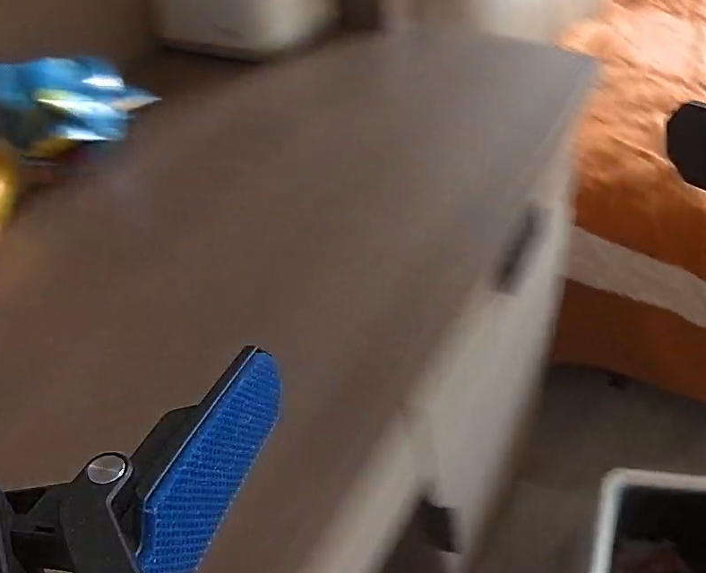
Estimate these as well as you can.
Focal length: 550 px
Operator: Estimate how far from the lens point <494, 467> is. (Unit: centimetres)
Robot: Approximately 62.7 centimetres
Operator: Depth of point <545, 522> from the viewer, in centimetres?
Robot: Approximately 88.6 centimetres
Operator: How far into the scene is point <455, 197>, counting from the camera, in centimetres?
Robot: Approximately 30.0 centimetres
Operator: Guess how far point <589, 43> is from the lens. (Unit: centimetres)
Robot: Approximately 92.9 centimetres
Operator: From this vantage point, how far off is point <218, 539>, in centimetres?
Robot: Approximately 18.7 centimetres
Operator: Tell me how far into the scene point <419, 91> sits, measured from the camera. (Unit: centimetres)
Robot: Approximately 39.0 centimetres
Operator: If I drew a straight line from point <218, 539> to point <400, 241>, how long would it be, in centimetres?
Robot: Approximately 16.9 centimetres
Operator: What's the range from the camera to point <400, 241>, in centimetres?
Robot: Approximately 28.1 centimetres
